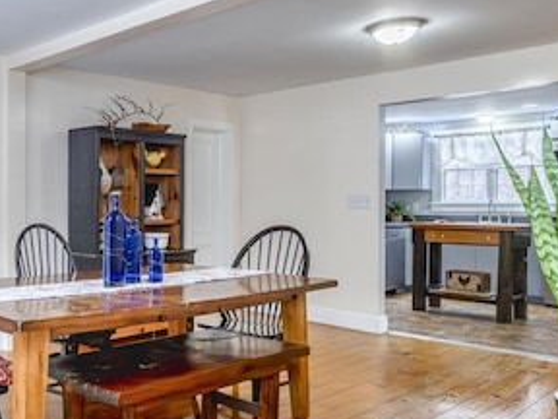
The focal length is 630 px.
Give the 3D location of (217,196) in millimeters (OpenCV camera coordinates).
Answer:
(-630, -126, 6350)

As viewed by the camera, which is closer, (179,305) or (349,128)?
(179,305)

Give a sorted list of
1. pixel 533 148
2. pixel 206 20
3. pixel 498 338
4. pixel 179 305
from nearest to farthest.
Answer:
pixel 179 305 < pixel 206 20 < pixel 498 338 < pixel 533 148

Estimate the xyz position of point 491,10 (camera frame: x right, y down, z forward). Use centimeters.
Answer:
(115, -111, 388)

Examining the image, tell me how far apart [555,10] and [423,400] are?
7.53 feet

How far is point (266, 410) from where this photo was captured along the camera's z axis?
2.82 metres

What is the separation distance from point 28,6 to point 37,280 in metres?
1.51

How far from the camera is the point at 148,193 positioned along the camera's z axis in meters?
5.28

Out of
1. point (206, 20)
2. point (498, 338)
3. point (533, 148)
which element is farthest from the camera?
point (533, 148)

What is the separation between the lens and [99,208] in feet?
15.3

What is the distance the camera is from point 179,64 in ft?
16.2

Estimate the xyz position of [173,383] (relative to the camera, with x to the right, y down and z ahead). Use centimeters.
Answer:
(-40, 65, 234)

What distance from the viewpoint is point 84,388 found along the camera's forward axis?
223cm

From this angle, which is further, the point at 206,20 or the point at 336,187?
the point at 336,187

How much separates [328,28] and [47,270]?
245 centimetres

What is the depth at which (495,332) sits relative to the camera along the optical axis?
582 centimetres

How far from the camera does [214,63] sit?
4.92 m

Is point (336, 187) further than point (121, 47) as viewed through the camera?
Yes

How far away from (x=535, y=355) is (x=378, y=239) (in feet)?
4.56

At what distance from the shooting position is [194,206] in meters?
6.07

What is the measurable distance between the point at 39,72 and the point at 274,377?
314 cm

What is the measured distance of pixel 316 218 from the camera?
5968 mm

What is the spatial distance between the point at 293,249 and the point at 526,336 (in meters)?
2.01
